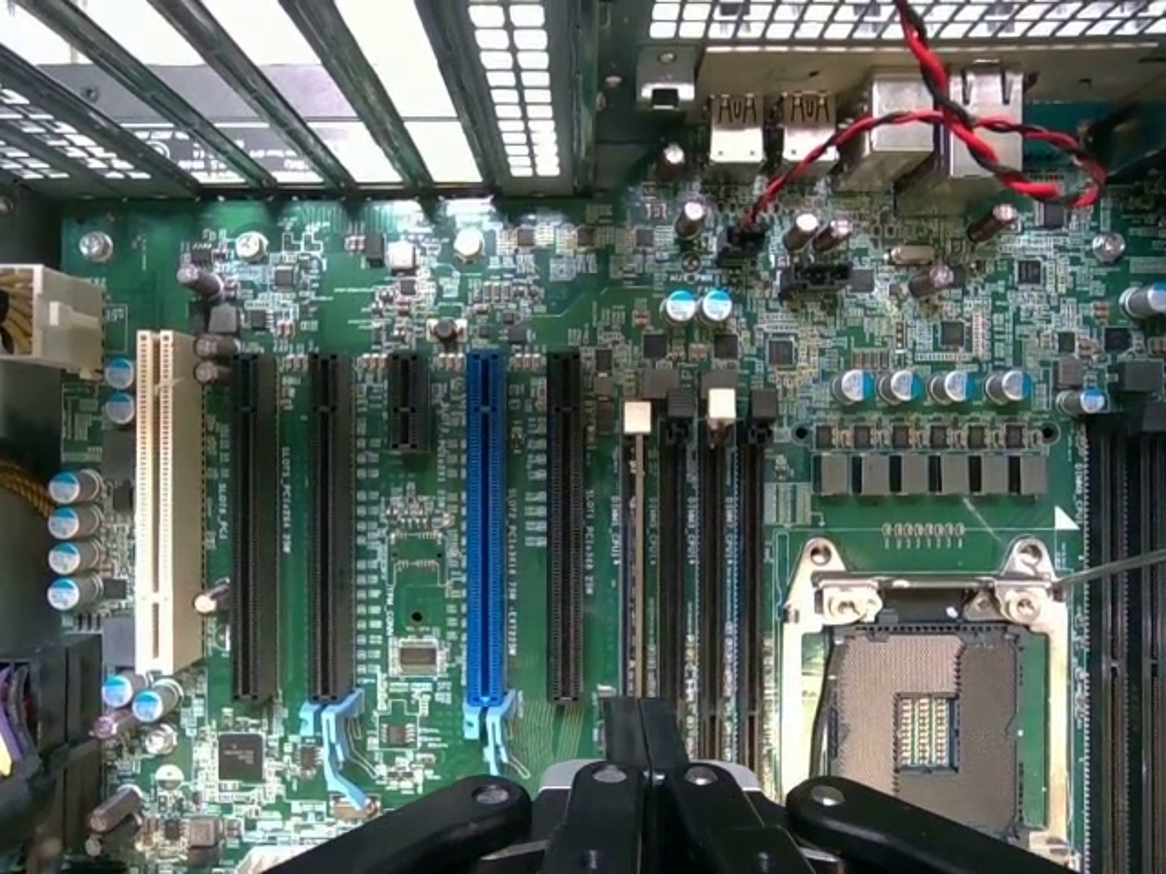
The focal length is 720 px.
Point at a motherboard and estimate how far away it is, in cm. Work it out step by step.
Position in the image: (439, 477)
Opposite edges: (66, 531), (1086, 522)
Apparent size = √((1086 - 66)² + (531 - 522)²) = 1020 px
Physical size ≈ 27.0 cm
Depth = focal length × physical size / apparent size = 720 × 27.0 / 1020 = 19.1 cm
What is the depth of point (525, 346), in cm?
19.4
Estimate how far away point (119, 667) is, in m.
0.192
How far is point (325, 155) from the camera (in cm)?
17.0
